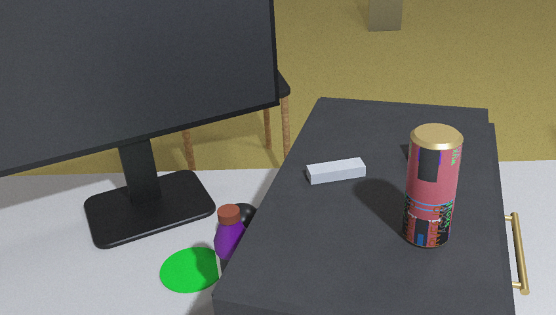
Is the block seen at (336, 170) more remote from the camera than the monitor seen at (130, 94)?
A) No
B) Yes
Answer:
A
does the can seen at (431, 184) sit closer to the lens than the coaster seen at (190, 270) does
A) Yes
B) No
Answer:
A
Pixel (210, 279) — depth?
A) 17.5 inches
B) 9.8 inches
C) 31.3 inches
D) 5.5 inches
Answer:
C
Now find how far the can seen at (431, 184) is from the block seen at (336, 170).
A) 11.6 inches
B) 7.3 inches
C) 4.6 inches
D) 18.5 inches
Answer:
B
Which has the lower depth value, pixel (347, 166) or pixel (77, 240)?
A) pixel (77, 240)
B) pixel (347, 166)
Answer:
B
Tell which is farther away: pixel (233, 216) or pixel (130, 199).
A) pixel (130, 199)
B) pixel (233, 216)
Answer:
A
